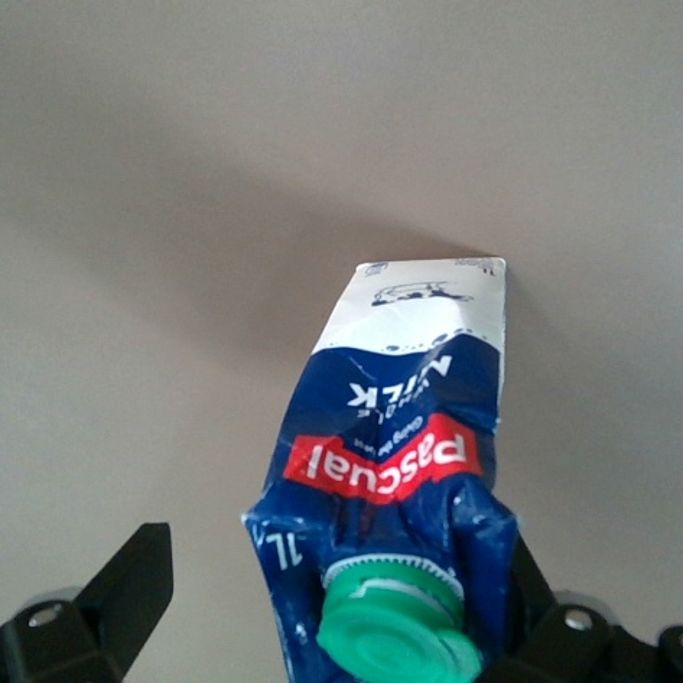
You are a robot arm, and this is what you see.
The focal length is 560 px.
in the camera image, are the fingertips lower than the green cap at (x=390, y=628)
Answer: no
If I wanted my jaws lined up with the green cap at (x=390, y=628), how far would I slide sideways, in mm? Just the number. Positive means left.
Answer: -14
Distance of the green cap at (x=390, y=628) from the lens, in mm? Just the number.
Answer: 110
